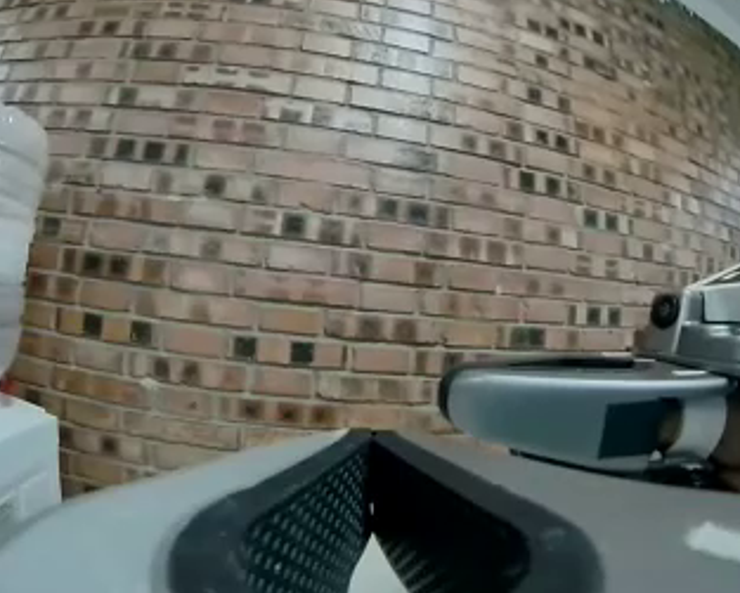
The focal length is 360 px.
point x=509, y=303 depth (from camera) (millimeters): 753
point x=474, y=251 distance from lens (millimeters): 736
range point x=509, y=303 to point x=433, y=308 (millimeters): 178
camera-to-point x=433, y=308 distance (millimeters): 721
point x=256, y=190 depth estimate (millimeters): 652
range point x=492, y=339 to point x=656, y=419 (millimeters): 672
point x=50, y=79 z-depth (millimeters): 552
point x=656, y=419 z distance from camera (millimeters): 98
